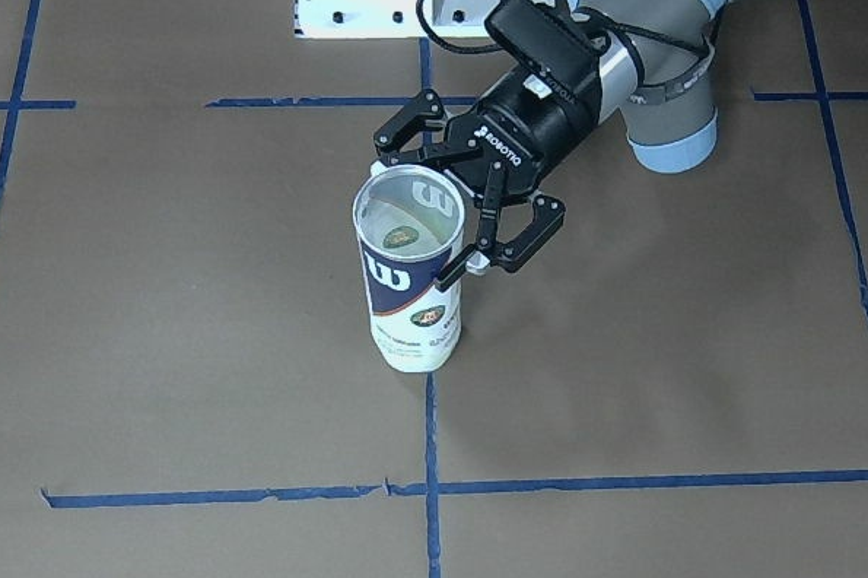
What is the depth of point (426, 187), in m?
0.734
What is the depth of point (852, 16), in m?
1.065
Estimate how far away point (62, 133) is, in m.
0.961
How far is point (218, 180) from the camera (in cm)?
94.9
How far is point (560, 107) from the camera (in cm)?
71.8
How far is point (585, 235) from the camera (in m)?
0.936
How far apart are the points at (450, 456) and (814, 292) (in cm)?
37.0
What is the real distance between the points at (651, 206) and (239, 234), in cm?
38.6
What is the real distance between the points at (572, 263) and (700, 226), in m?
0.132
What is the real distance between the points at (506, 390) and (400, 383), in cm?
9.3
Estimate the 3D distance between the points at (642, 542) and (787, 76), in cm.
51.4
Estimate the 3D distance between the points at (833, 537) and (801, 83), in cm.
47.0
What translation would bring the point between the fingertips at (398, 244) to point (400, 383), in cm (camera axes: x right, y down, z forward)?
-1.4, 10.2, 14.9
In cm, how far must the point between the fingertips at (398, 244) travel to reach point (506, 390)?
20.2
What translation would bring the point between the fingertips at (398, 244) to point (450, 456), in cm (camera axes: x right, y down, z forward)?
3.1, 16.3, 12.1
